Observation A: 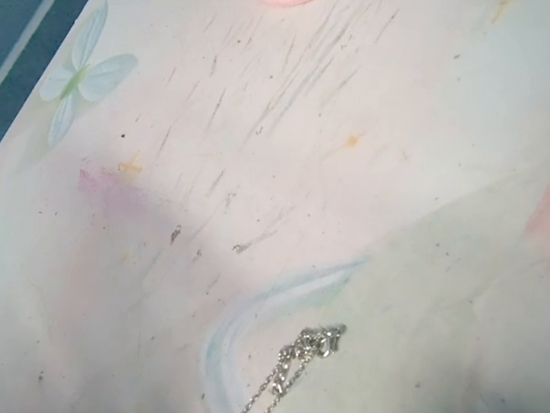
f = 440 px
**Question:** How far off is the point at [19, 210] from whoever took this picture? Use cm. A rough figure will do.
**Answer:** It's 31 centimetres away.

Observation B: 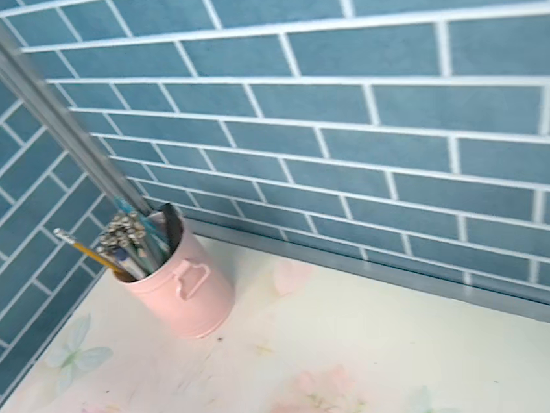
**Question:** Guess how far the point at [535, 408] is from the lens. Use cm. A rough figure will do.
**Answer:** 34 centimetres from the camera.

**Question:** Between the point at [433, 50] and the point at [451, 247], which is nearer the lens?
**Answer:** The point at [433, 50] is in front.

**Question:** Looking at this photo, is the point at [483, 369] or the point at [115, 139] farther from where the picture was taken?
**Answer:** The point at [115, 139] is further away.

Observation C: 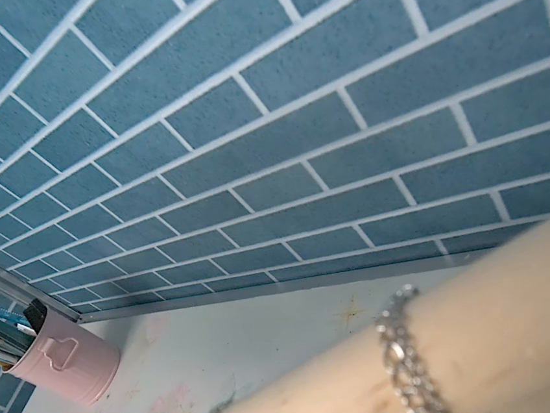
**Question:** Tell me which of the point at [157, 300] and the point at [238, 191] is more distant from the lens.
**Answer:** Farther: the point at [157, 300]

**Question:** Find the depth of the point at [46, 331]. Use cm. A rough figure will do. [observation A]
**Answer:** That's 24 centimetres.

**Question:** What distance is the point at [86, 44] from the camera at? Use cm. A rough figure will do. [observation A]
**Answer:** Close to 36 centimetres.

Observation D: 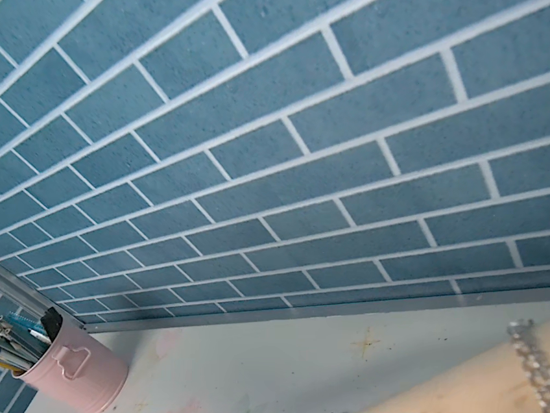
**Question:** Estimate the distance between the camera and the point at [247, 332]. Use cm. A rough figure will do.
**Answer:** Approximately 54 centimetres.

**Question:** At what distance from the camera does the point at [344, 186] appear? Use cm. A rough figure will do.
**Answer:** That's 38 centimetres.

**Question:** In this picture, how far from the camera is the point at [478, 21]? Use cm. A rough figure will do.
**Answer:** Maybe 26 centimetres.

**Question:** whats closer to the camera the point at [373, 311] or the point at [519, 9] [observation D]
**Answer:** Looks like the point at [519, 9].

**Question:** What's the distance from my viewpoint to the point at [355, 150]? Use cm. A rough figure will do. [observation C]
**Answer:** Close to 35 centimetres.

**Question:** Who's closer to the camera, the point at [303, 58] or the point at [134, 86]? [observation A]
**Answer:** It's the point at [303, 58].

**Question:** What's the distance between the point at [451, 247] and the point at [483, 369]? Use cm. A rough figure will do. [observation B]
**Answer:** Approximately 12 centimetres.

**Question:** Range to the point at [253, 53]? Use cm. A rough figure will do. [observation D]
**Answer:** Roughly 33 centimetres from the viewpoint.

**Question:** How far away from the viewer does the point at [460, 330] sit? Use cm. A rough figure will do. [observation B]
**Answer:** Estimated at 41 centimetres.

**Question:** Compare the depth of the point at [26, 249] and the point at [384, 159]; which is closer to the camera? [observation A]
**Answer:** That's the point at [384, 159].

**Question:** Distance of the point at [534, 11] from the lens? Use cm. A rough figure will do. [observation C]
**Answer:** 24 centimetres from the camera.

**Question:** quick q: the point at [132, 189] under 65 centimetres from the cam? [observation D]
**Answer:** Yes

